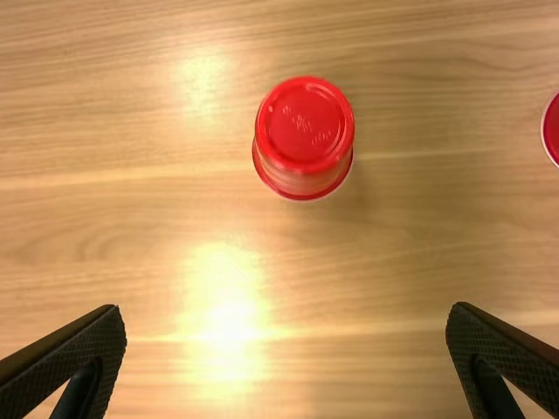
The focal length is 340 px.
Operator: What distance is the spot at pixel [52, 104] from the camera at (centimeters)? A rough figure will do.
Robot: about 33 centimeters
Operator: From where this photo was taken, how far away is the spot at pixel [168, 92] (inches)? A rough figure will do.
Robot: about 13 inches
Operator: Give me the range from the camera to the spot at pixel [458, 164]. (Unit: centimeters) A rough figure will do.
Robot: about 32 centimeters
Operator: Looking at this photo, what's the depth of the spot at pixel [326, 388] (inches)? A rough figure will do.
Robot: about 13 inches
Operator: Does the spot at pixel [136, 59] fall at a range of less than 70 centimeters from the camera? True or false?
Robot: true
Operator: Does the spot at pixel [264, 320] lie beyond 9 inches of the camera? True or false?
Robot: true
